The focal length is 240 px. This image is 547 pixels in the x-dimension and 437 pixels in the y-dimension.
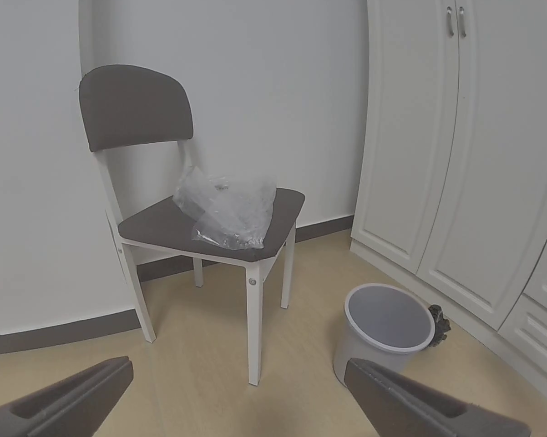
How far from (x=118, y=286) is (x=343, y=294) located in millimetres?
848

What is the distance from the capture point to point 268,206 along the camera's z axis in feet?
1.528

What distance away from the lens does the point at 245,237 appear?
371 mm

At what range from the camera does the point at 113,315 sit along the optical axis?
0.620 m

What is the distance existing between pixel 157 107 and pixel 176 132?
102 mm

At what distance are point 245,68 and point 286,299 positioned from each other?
914mm

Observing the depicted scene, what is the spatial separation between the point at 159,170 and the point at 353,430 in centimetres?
102.5

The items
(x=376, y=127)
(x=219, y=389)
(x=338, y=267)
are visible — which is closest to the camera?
(x=219, y=389)

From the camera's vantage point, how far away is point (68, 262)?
0.507 metres

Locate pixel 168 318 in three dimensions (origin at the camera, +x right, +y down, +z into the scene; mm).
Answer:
(-381, 363, 751)

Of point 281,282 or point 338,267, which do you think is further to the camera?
point 338,267

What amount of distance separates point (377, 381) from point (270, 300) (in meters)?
0.856

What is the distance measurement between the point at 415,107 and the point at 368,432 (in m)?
1.057

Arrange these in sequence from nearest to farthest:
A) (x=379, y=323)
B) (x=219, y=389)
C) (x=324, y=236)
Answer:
(x=219, y=389) < (x=379, y=323) < (x=324, y=236)

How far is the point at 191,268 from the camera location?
1033 millimetres

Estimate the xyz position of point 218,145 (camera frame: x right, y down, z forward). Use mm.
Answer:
(-218, -299, 923)

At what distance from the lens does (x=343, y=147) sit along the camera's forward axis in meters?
1.265

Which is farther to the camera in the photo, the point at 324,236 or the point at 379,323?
the point at 324,236

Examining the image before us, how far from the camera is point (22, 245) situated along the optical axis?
1.382 feet

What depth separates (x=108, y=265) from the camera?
0.576 metres

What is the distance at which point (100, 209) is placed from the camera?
525 mm

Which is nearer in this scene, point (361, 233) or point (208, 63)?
point (208, 63)

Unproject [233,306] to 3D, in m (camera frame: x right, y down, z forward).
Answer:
(-0.147, 0.333, 0.841)
